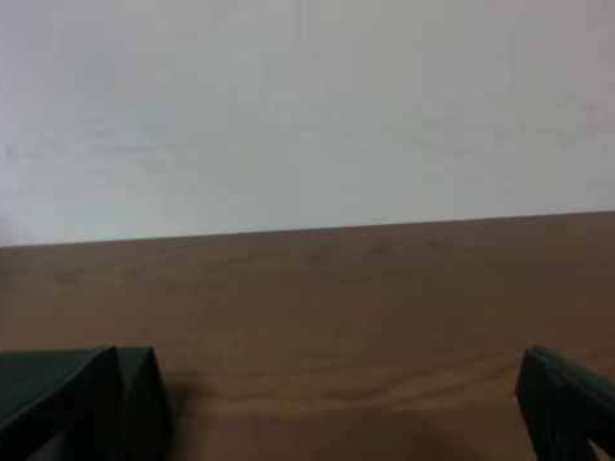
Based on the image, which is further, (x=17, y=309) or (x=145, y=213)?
(x=145, y=213)

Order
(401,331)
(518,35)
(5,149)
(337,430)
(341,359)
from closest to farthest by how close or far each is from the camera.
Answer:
(337,430)
(341,359)
(401,331)
(518,35)
(5,149)

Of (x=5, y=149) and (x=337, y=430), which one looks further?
(x=5, y=149)

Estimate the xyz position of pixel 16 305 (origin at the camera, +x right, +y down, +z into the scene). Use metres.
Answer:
(-0.343, 0.088, 0.494)

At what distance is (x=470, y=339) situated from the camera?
0.388 m

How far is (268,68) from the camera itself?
1.776 feet

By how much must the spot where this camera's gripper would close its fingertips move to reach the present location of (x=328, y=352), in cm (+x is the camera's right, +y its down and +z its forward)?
(1.8, 7.9, 29.2)

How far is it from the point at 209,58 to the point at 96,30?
0.143 m

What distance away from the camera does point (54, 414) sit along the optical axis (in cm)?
7.4

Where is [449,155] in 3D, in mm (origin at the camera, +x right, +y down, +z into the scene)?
(203, -108, 590)

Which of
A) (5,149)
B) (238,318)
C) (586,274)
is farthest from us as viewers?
(5,149)

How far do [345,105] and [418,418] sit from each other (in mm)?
400

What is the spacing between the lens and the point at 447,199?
0.619m

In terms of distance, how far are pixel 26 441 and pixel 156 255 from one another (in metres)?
0.551

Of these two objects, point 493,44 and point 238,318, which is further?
point 493,44

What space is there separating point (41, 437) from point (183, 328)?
1.242 feet

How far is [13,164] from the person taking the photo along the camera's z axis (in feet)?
1.962

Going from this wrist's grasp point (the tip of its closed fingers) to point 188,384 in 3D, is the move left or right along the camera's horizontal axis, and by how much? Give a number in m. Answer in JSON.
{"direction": "left", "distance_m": 0.104}

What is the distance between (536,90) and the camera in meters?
0.553

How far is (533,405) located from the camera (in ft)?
0.289

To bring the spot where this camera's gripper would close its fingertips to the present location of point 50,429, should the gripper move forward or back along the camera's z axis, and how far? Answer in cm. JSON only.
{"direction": "back", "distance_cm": 2.2}

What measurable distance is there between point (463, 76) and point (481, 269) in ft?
0.842

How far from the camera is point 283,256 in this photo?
22.24 inches

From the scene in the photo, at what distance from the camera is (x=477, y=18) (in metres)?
0.516

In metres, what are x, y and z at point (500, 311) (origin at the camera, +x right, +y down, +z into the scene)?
(0.199, 0.084, 0.423)

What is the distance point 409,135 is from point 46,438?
0.565 metres

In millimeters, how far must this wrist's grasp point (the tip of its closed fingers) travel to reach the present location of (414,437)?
246
